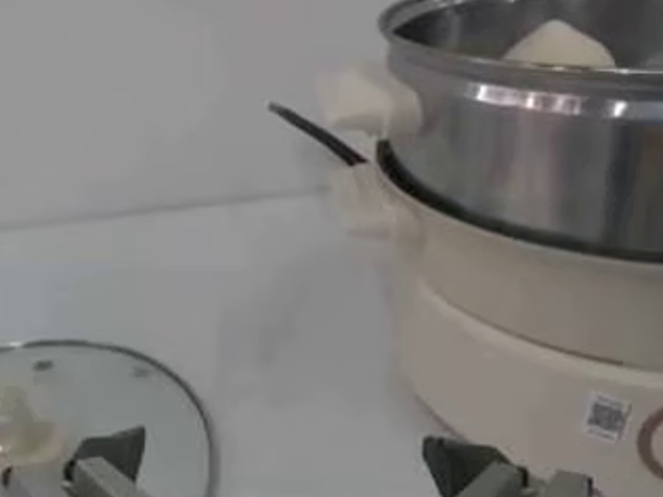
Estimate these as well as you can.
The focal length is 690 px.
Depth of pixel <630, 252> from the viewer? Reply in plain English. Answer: Estimated at 27.1 cm.
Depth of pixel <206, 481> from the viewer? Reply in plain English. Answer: Estimated at 36.2 cm.
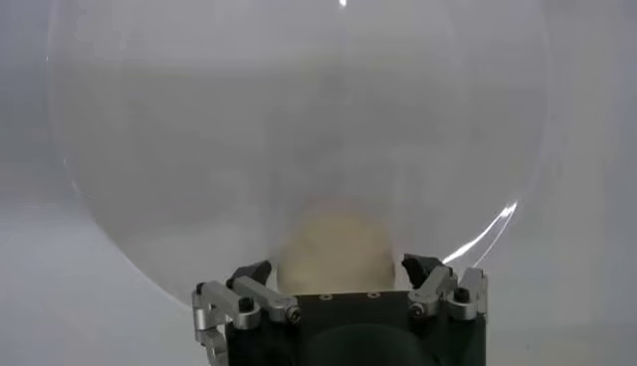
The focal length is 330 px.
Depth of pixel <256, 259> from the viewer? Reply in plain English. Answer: Estimated at 22.6 cm.
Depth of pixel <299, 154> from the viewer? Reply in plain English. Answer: Estimated at 22.2 cm.
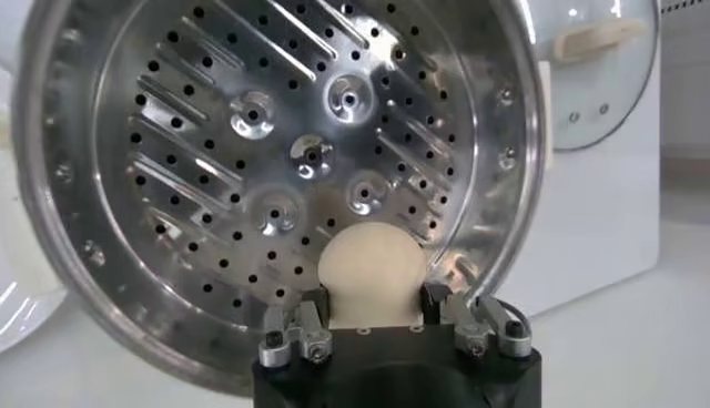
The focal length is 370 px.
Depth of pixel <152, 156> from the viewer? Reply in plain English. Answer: Estimated at 24.7 cm.
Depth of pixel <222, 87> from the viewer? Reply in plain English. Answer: Estimated at 25.0 cm.
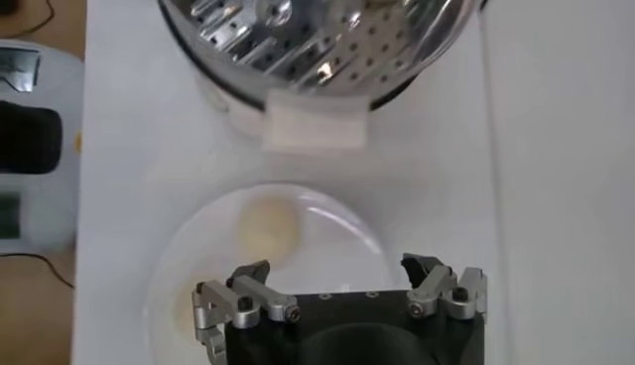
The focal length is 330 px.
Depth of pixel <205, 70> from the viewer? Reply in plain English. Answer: Estimated at 28.9 cm.
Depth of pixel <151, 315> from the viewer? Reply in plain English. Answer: Estimated at 39.3 cm.
